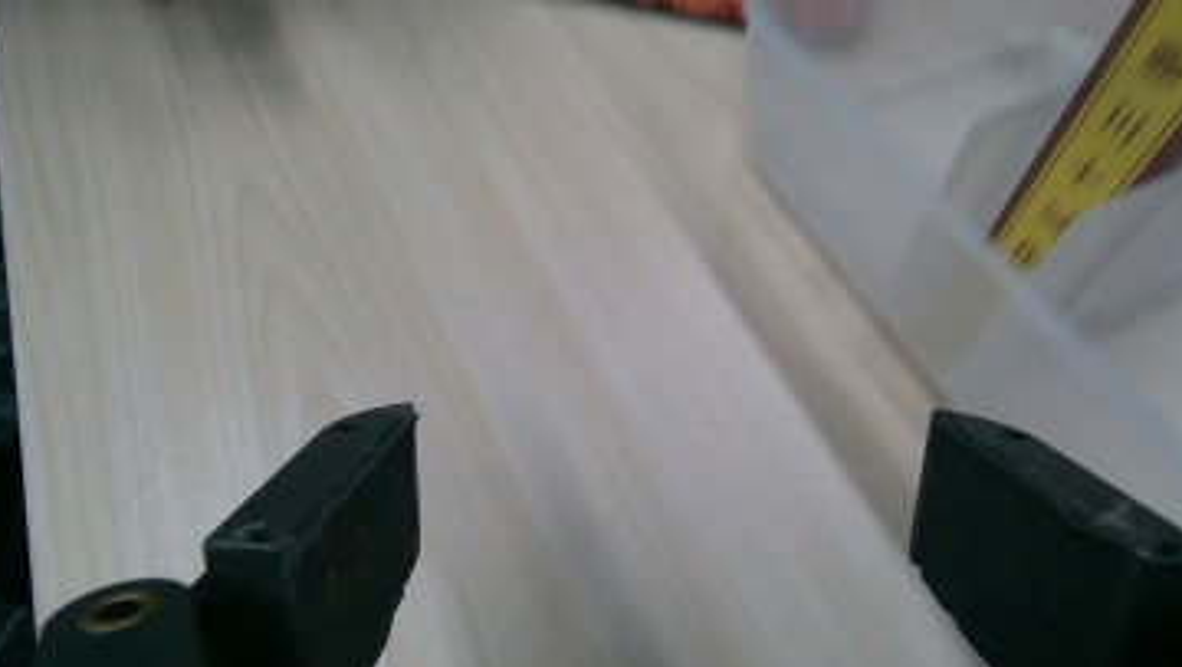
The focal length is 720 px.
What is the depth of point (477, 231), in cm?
20.8
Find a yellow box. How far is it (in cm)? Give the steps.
Location: (1134, 113)
Endpoints: (1087, 77), (1180, 154)
Apparent size = sqrt((1180 - 1087)^2 + (154 - 77)^2) = 121 px
Actual size ≈ 2.1 cm
Distance from the camera = focal length * actual size / apparent size = 720 * 2.1 / 121 = 12.5 cm
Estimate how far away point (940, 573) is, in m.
0.093
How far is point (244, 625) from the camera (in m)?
0.064
